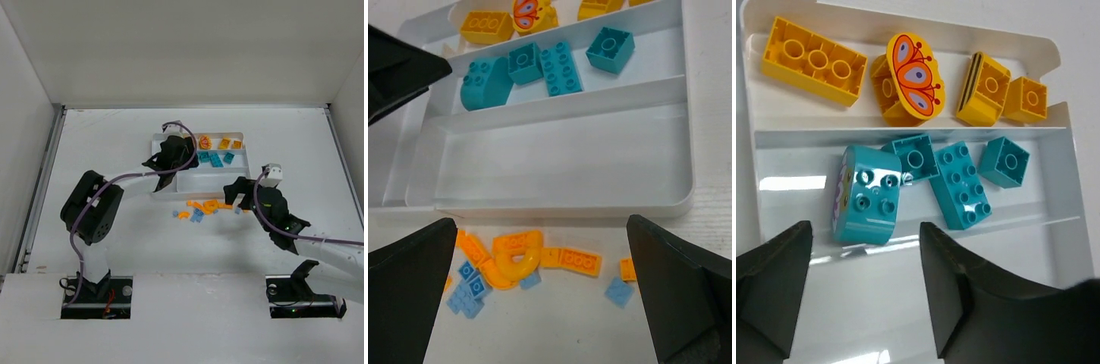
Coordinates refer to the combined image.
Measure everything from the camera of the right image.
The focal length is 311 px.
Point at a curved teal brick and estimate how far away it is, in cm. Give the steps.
Pixel: (868, 194)
Opposite edges: (861, 243), (873, 148)
Size in the image = √((873 - 861)² + (243 - 148)²) = 96 px
Physical size ≈ 5.9 cm
Depth = focal length · physical size / size in the image = 311 · 5.9 / 96 = 19.1 cm
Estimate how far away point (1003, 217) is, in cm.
27.4
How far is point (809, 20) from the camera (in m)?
0.198
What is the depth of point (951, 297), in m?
0.089
